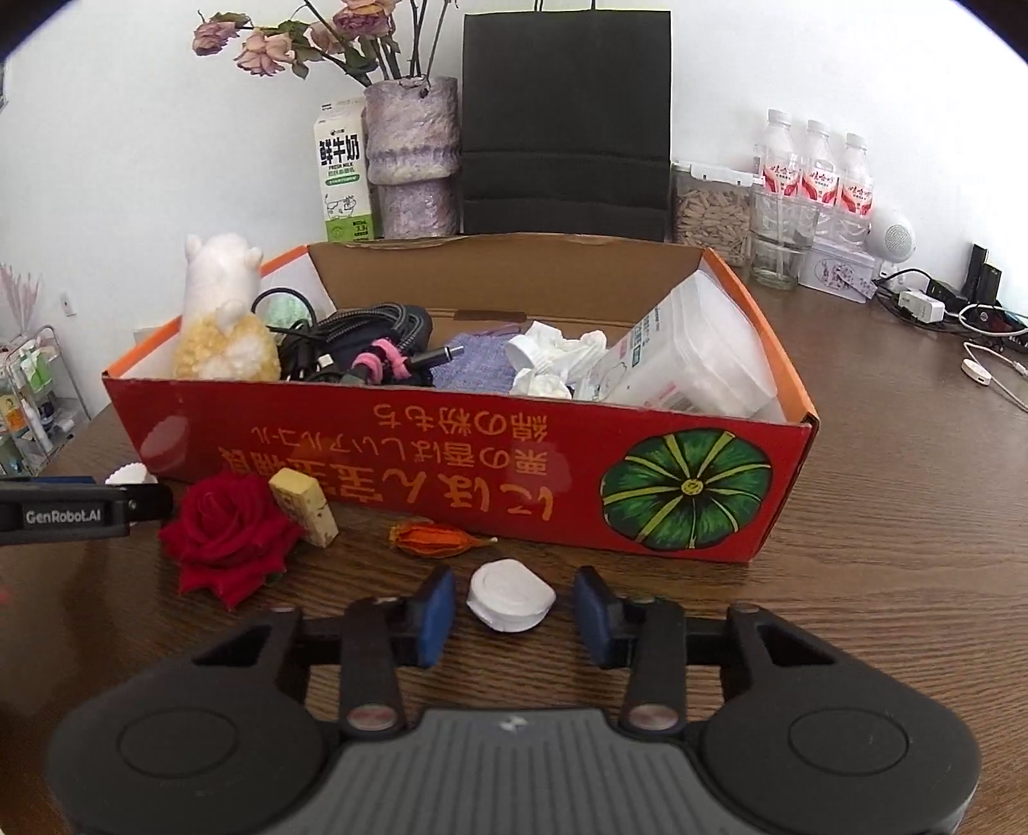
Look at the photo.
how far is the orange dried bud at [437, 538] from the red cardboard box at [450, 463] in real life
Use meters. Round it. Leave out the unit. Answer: 0.03
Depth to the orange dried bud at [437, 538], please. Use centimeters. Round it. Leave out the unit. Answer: 18
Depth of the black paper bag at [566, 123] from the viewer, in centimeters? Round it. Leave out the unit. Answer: 46
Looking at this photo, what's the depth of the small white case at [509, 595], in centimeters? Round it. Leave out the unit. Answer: 16
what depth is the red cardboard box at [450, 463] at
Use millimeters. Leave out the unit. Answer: 167
